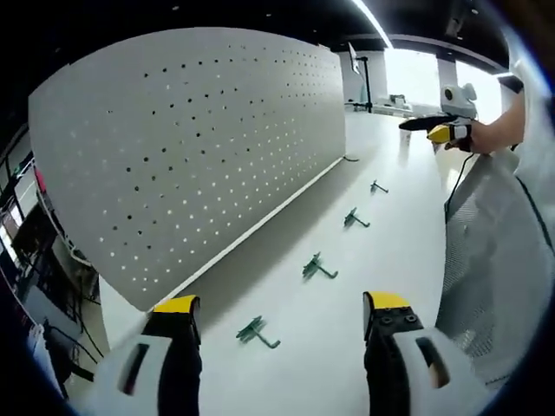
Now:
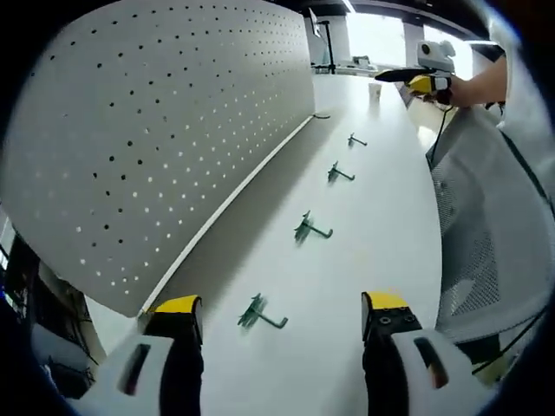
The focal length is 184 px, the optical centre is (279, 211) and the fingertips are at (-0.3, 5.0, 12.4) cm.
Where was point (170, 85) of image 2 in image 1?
[207, 105]
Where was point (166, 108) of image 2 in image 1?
[201, 125]
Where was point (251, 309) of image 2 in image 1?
[251, 327]
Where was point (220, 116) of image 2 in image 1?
[250, 142]
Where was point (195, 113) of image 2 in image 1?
[227, 134]
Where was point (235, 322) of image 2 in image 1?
[234, 336]
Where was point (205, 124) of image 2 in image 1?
[236, 150]
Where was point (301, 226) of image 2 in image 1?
[310, 264]
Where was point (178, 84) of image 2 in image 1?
[214, 105]
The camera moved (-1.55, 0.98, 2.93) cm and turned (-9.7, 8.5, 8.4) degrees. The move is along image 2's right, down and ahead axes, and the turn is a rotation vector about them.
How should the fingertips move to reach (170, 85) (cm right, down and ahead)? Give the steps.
In image 1: (207, 105)
Lens distortion: too large to triangulate
Depth by eye ≈ 14.8 cm
Right of the camera ≈ -12.9 cm
Down from the camera ≈ -14.8 cm
From the fingertips = (right, down, depth) - fingertips = (-12.9, -14.8, 14.8) - (-0.3, 5.0, 12.4) = (-12.6, -19.8, 2.4) cm
Is that point where the fingertips would close? no
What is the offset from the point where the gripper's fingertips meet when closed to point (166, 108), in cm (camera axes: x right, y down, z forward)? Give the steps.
In image 1: (201, 125)
Lens distortion: too large to triangulate
Depth by eye ≈ 15.8 cm
Right of the camera ≈ -13.2 cm
Down from the camera ≈ -11.9 cm
From the fingertips = (right, down, depth) - fingertips = (-13.2, -11.9, 15.8) - (-0.3, 5.0, 12.4) = (-12.9, -16.9, 3.4) cm
Is that point where the fingertips would close? no
